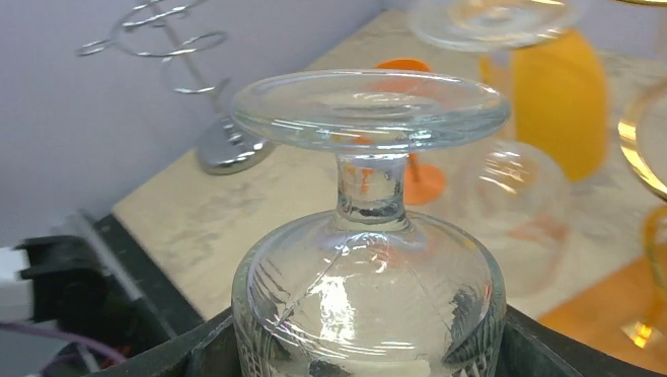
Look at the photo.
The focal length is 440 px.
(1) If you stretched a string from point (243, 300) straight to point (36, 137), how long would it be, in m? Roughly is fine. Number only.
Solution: 0.73
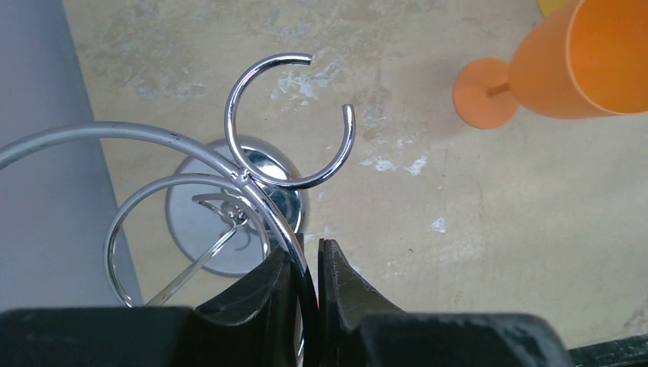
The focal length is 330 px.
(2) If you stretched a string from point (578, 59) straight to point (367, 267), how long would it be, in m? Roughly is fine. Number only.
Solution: 0.27
